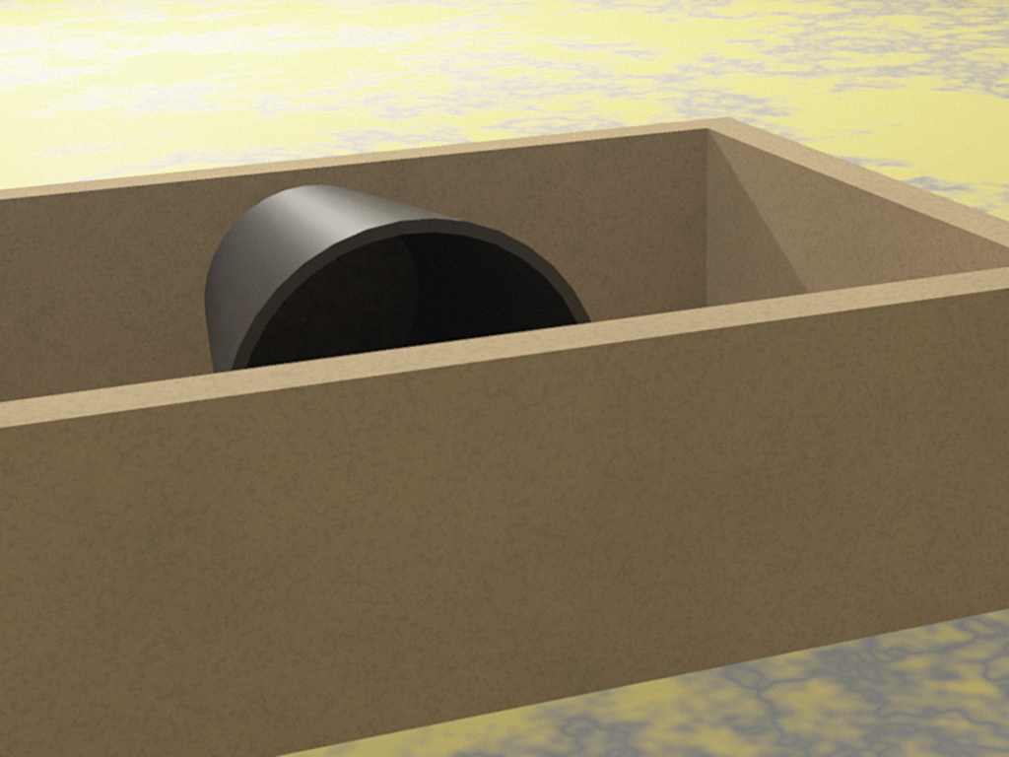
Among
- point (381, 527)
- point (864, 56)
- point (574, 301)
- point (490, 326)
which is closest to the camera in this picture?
point (381, 527)

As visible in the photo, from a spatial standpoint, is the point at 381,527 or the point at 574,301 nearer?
the point at 381,527

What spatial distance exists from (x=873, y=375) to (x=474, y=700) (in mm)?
105

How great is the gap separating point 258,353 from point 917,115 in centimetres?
56.2

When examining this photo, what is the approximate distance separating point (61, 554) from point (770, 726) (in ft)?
0.461

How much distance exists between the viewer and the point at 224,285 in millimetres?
423

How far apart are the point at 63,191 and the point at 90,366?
0.050m

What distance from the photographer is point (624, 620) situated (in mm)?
356

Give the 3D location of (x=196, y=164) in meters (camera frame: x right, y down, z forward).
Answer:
(-0.155, -0.108, 0.878)

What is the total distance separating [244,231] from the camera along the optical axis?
44.3 centimetres

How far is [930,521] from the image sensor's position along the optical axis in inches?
14.73

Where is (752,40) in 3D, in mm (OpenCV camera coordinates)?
(172, -235, 1213)

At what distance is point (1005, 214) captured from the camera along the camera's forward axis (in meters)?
0.726

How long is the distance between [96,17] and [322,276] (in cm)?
107.1

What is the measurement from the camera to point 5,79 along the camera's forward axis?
45.66 inches

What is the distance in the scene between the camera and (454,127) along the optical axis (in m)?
0.947

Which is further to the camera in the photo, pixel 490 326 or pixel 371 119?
pixel 371 119

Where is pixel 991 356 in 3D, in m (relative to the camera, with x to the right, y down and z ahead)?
(0.102, -0.005, 0.366)

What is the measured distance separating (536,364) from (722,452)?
0.152 feet

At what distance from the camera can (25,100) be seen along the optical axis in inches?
42.46

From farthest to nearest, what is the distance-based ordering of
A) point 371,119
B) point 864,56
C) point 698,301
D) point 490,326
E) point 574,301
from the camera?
point 864,56, point 371,119, point 698,301, point 490,326, point 574,301

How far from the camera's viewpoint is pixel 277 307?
0.367 m

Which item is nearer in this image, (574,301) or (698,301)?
(574,301)
